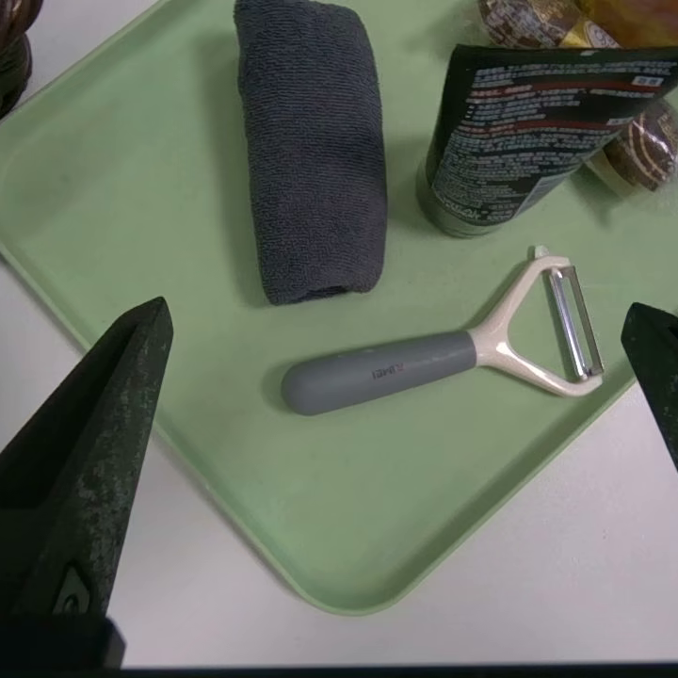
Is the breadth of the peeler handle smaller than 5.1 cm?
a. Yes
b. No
a. Yes
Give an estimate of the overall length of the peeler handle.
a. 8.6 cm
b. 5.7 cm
a. 8.6 cm
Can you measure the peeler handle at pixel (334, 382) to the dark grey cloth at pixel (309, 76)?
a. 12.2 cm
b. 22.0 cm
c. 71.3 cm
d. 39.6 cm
a. 12.2 cm
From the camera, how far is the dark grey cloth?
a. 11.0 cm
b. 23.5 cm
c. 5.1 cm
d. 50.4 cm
b. 23.5 cm
